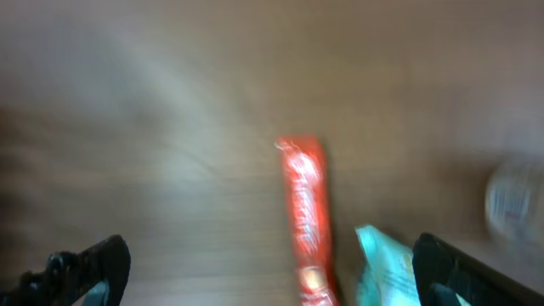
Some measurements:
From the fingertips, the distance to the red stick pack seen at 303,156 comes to 0.150 m.
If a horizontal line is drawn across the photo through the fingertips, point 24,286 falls below it.
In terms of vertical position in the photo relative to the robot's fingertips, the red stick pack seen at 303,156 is further up.
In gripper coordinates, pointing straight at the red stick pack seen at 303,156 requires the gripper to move down.
